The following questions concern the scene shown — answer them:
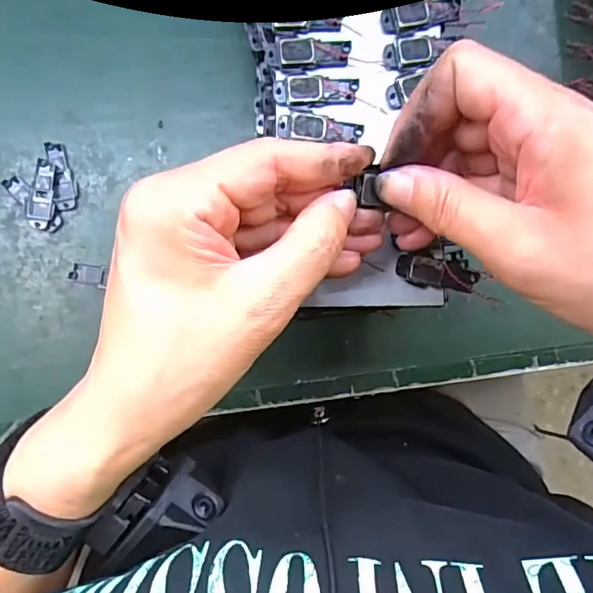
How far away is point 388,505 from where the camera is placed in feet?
0.74

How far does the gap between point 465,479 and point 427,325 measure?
100 mm

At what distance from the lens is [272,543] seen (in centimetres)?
19.5

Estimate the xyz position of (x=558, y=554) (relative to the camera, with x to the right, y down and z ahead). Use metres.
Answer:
(0.094, 0.092, 0.187)

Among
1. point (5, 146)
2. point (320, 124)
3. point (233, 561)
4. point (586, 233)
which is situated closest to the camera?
point (586, 233)

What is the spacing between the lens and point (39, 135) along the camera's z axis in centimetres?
31.0

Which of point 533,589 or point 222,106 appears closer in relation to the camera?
point 533,589

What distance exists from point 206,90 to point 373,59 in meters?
0.12

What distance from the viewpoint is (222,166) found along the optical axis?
0.565 ft

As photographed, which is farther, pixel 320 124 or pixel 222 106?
pixel 222 106

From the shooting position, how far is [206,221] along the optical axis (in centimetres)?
16.9

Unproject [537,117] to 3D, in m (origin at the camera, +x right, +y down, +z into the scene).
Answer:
(0.075, -0.056, 0.162)

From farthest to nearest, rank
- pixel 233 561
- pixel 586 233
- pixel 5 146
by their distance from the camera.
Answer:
pixel 5 146 → pixel 233 561 → pixel 586 233

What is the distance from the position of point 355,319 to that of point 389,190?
132 mm

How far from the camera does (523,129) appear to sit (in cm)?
16.5

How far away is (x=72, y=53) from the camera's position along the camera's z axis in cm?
31.9

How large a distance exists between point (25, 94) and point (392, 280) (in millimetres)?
245

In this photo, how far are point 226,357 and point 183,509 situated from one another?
8.6cm

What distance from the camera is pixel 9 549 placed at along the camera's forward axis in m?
0.20

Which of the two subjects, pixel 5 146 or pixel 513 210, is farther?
pixel 5 146

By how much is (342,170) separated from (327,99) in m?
0.07

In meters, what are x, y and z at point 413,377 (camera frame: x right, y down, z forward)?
(0.073, 0.051, 0.325)

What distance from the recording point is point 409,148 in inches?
7.62
